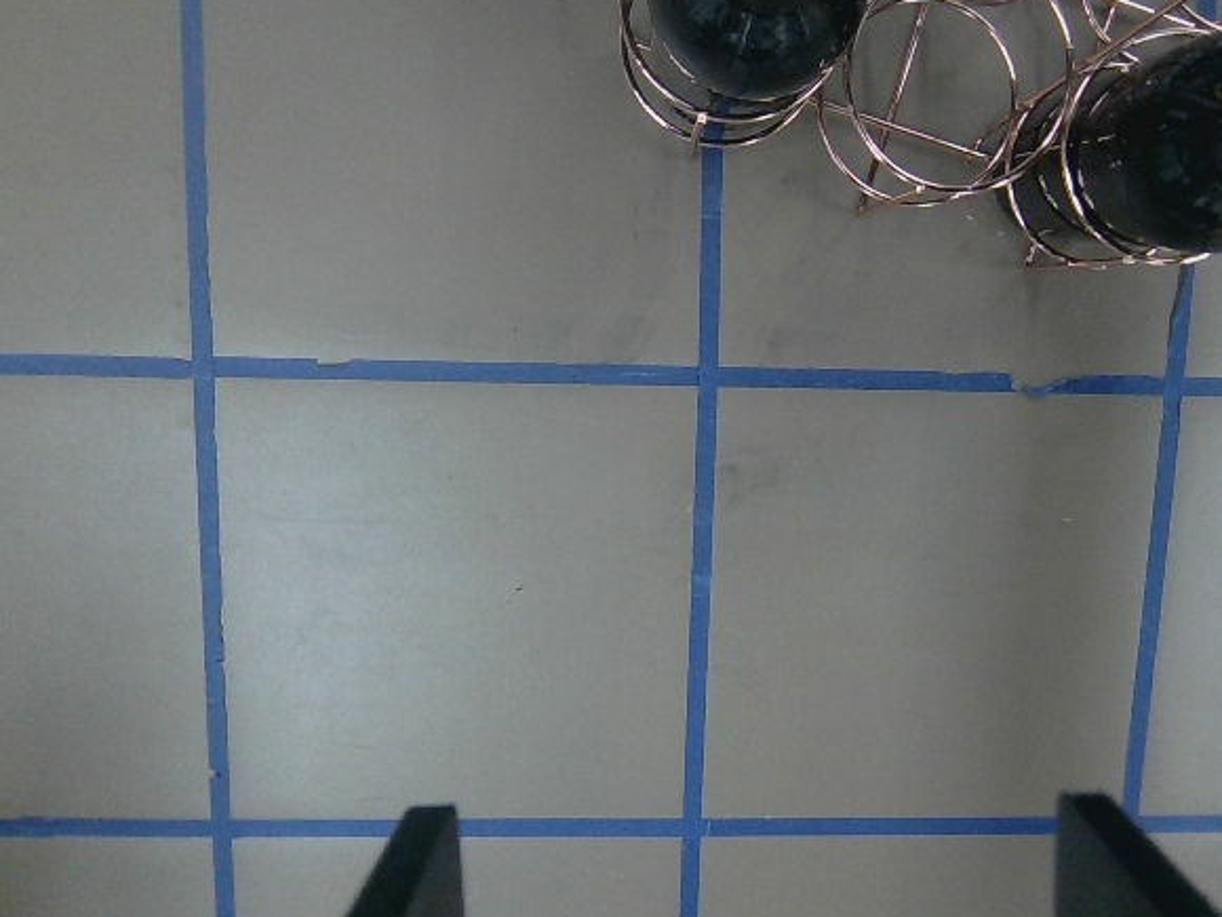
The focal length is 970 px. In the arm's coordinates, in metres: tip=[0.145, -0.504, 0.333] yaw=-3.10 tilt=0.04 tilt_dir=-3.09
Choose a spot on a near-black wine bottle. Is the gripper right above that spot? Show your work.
Near-black wine bottle: at (755, 26)
Going straight down, the gripper lands at: (678, 515)
Gap right in the image ≈ 0.019 m
Gap up in the image ≈ 0.176 m
Image right, in the arm's axes = (cos(yaw), sin(yaw)) = (cos(-3.10), sin(-3.10)) = (-0.999, -0.042)
Image up, in the arm's axes = (-sin(yaw), cos(yaw)) = (0.042, -0.999)
Move = gap right × image right + gap up × image up = 0.019 × (-0.999, -0.042) + 0.176 × (0.042, -0.999) = (-0.012, -0.177) m
Goal = tip + move = (0.145, -0.504) + (-0.012, -0.177) = (0.133, -0.681) m
Distance to move = √((-0.012)² + (-0.177)²) = 0.177 m
Lined up (within 0.02 m)? 0.177 ≥ 0.02, so no
